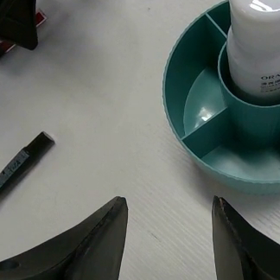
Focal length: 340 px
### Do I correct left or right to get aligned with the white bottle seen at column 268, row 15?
Right, that's it.

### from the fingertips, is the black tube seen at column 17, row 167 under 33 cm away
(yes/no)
Yes.

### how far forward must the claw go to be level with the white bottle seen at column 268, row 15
The white bottle seen at column 268, row 15 is 6.7 cm ahead.

